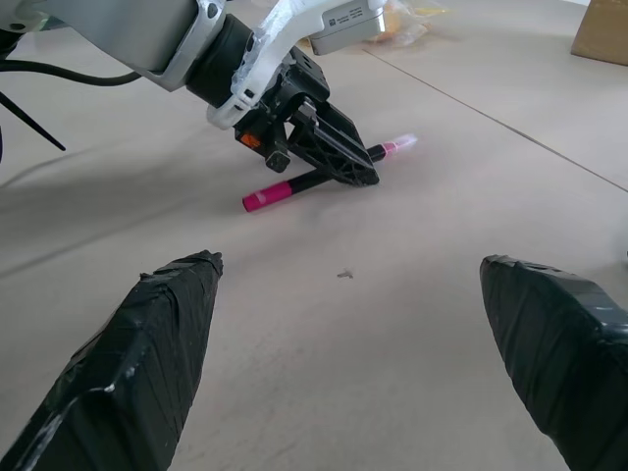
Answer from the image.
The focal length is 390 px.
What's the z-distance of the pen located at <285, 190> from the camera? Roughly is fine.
10 inches.

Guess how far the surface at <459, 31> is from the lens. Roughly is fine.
19 inches.

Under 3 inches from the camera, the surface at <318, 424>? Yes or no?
No.

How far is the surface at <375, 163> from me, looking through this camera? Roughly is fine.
11 inches.

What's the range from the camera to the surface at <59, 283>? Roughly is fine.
8 inches.

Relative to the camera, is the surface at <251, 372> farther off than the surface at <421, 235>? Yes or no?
No.

